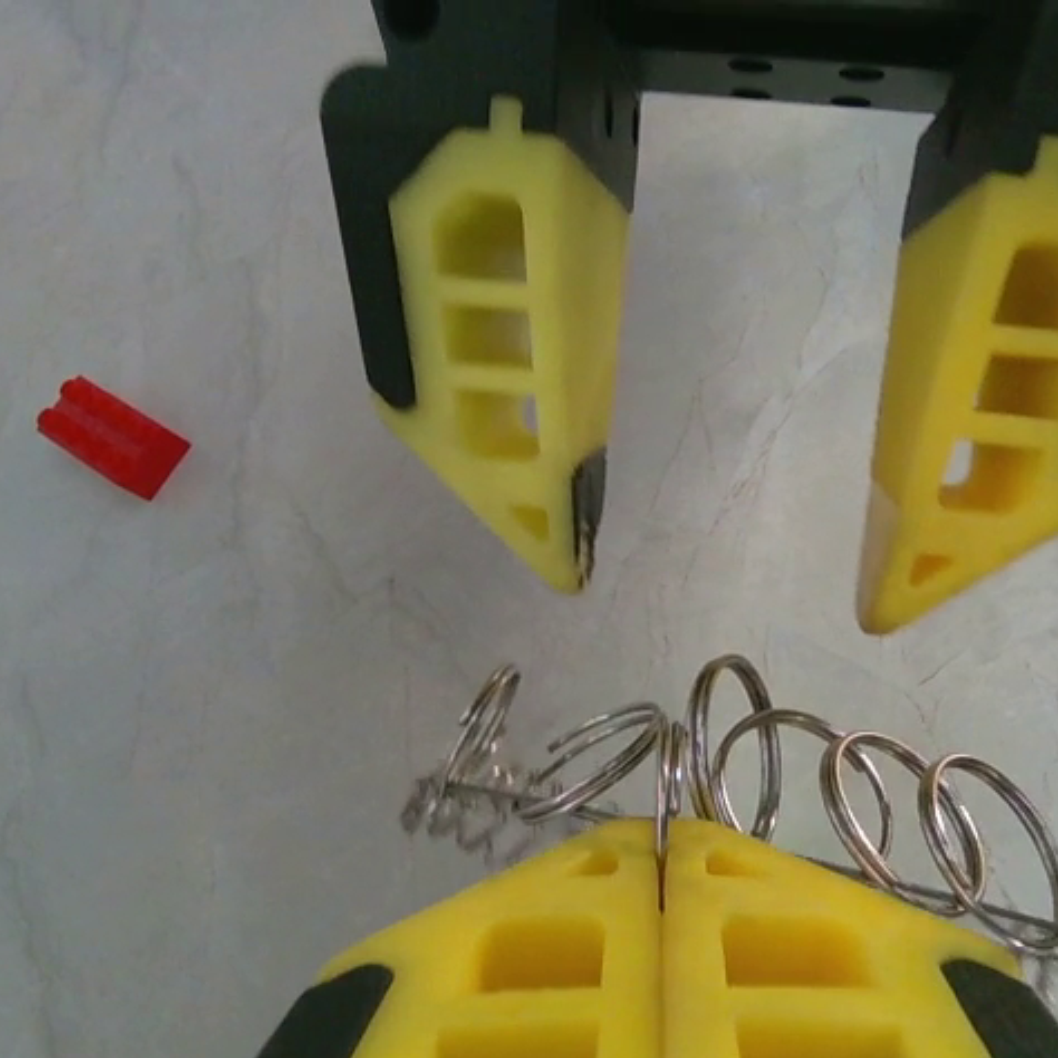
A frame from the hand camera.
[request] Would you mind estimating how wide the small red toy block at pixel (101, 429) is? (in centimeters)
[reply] 3.1 centimeters
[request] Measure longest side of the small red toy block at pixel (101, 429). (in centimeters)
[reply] 6.2 centimeters
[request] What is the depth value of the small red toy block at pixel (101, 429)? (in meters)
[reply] 0.382 meters
